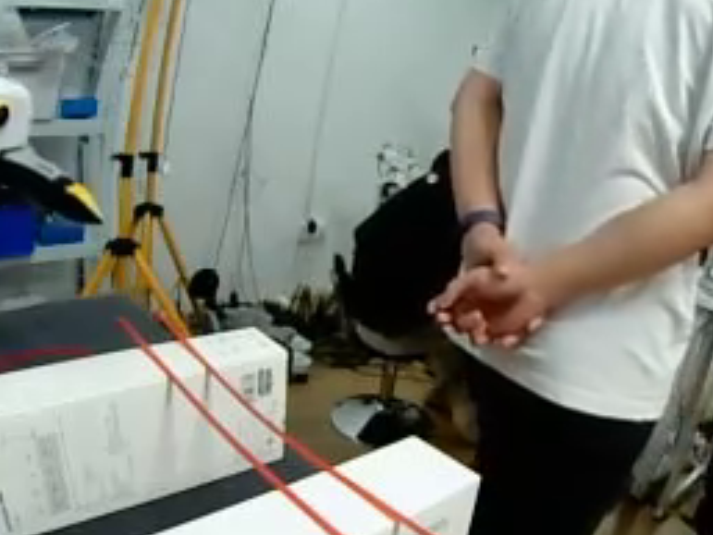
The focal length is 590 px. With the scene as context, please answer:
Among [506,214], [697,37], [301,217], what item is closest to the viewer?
[697,37]

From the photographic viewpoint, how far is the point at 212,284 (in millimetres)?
2182

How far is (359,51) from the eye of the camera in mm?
3014

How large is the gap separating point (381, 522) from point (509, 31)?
69.9 cm

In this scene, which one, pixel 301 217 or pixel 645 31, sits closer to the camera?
pixel 645 31

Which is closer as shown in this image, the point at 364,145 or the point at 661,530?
the point at 661,530

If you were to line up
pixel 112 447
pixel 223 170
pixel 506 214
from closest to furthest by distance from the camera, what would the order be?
pixel 112 447 → pixel 506 214 → pixel 223 170

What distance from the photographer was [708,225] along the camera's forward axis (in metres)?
0.541

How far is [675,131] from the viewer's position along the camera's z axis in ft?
1.894

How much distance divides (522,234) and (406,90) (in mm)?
2762

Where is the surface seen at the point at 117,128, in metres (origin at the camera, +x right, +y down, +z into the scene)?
(-1.009, -0.587, 2.261)

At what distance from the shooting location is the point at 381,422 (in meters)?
2.025

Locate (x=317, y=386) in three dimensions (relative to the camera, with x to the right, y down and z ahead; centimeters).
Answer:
(-16.5, 48.1, 235.7)

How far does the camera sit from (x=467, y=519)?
1.133 feet

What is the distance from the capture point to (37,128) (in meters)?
1.626

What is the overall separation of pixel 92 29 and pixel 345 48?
54.28 inches

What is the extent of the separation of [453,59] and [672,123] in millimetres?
3095

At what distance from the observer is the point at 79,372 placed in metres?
0.411

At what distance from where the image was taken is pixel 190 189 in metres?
2.649

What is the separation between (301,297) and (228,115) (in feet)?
3.178

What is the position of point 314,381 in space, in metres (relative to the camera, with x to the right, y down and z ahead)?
(-0.178, 0.465, 2.391)

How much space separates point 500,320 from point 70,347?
530mm

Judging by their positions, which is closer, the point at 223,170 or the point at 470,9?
the point at 223,170
